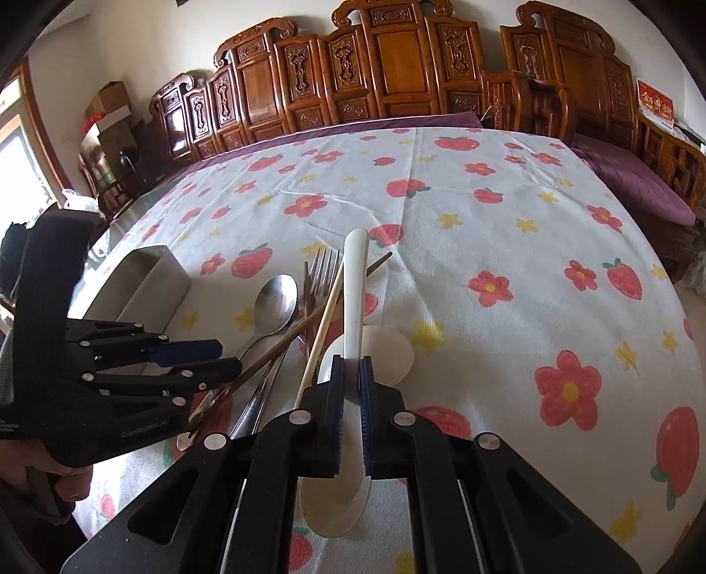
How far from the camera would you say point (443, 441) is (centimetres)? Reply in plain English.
From the lens, point (443, 441) is about 6.7 centimetres away.
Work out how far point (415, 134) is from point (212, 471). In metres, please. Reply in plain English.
The actual distance between point (415, 134) and point (212, 471) is close to 0.555 metres.
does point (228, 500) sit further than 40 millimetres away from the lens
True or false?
True.
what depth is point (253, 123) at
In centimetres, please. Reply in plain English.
Point (253, 123) sits 113.9 centimetres from the camera.
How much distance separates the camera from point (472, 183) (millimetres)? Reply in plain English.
The depth of point (472, 183) is 291 millimetres.
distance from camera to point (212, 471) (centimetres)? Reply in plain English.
In this image, the depth of point (212, 471) is roughly 5.3 centimetres.
